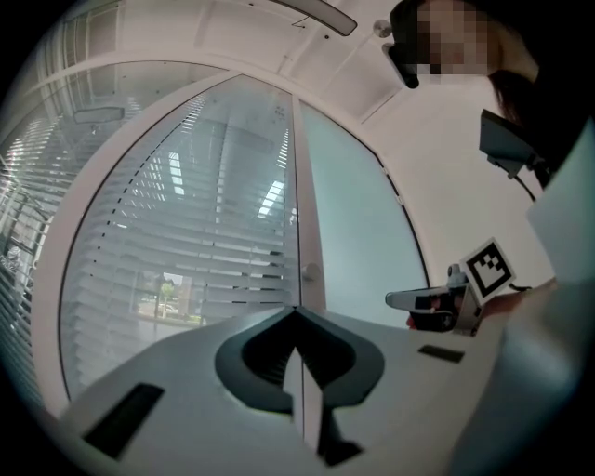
Q1. Am I right that the post at pixel column 303, row 232 is closer to the camera than the point at column 308, row 279, or not? Yes or no?
A1. No.

Q2. Which is nearer in depth, the point at column 297, row 238 or the point at column 190, row 283? Reply in plain English.
A2. For the point at column 297, row 238 versus the point at column 190, row 283, closer to the camera is the point at column 190, row 283.

Q3. Work out how far the point at column 204, row 149 is from the camera's viewpoint. Measure in mm. Reply in plain English.
A3. The camera depth at the point at column 204, row 149 is 259mm.

Q4. Would you say the point at column 358, row 138 is behind the point at column 396, row 233, depth-wise, from the camera's view? Yes or no?
A4. Yes.

Q5. Find the distance between the point at column 175, row 165 and the camera. Measure in mm. Reply in plain English.
A5. The point at column 175, row 165 lies at roughly 213mm from the camera.

Q6. Give me the direct distance from the point at column 358, row 138 to the post at pixel column 303, row 232. Measure in mm. Reply in plain English.
A6. Measured in 3D, the distance from the point at column 358, row 138 to the post at pixel column 303, row 232 is 1279mm.

